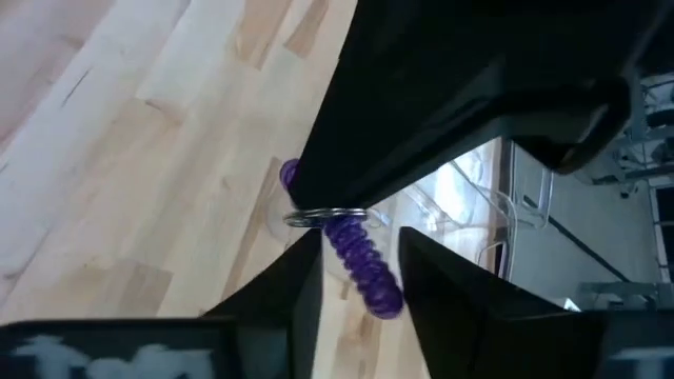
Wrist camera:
- I'm wondering how far the surface at 219,173 is from the surface at 336,194. Use millimeters.
= 253
- Does the surface at 189,30 fall at a range of less than 400 millimeters from the camera? Answer yes or no.
= yes
- Let me check the distance from the surface at 391,134 to the surface at 189,30. Use millimeters.
= 320
- Depth check: is the surface at 58,276 in front of the surface at 339,127 from the camera's point of view? Answer yes or no.
= no
- Where along the depth axis is the surface at 336,194, counting from the camera? Use millimeters.
= 85
- Depth of the surface at 598,143 from the viewer? Use millimeters.
= 121
- Find the depth of the surface at 219,173. Use millimeters.
= 314
- What depth would a depth sensor at the camera report for the surface at 391,134? Use millimeters.
= 78
